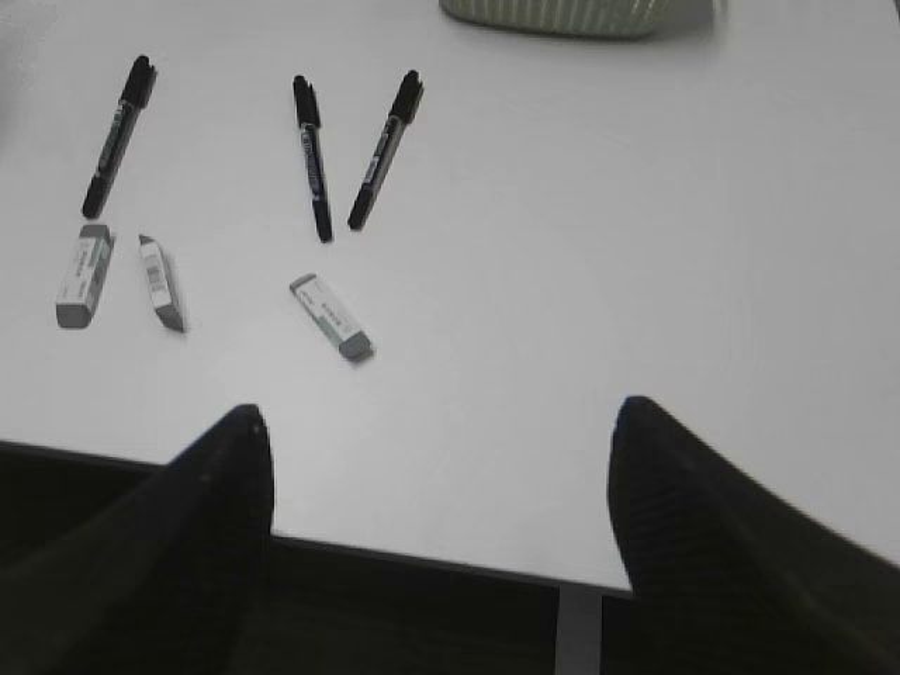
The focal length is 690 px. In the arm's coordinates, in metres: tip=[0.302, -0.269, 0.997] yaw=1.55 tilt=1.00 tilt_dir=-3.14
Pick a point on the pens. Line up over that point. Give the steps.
Pens: pixel (310, 155)
Where the gripper would land: (454, 637)
Offset right in the picture ≈ -0.085 m
Offset up in the picture ≈ 0.272 m
Picture right, in the arm's axes = (cos(yaw), sin(yaw)) = (cos(1.55), sin(1.55)) = (0.021, 1.000)
Picture up, in the arm's axes = (-sin(yaw), cos(yaw)) = (-1.000, 0.021)
Move = offset right × picture right + offset up × picture up = -0.085 × (0.021, 1.000) + 0.272 × (-1.000, 0.021) = (-0.274, -0.079) m
Goal = tip + move = (0.302, -0.269) + (-0.274, -0.079) = (0.028, -0.348) m
Length of the move = √((-0.274)² + (-0.079)²) = 0.285 m
Already lined up (within 0.02 m)? 0.285 ≥ 0.02, so no
